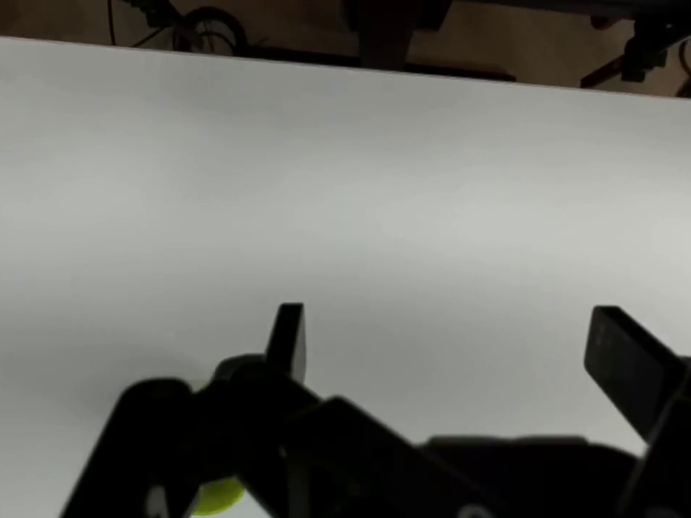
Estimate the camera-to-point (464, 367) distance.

Around 0.519 metres

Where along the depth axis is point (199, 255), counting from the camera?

Around 0.514 metres

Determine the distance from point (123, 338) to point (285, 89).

Around 0.290 metres

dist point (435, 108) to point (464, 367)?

Around 0.251 metres

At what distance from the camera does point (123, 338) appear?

Around 0.525 metres

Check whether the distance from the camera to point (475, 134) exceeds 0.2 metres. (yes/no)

Yes

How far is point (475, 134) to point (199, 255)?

Around 0.288 metres

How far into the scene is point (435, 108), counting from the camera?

Around 0.496 metres

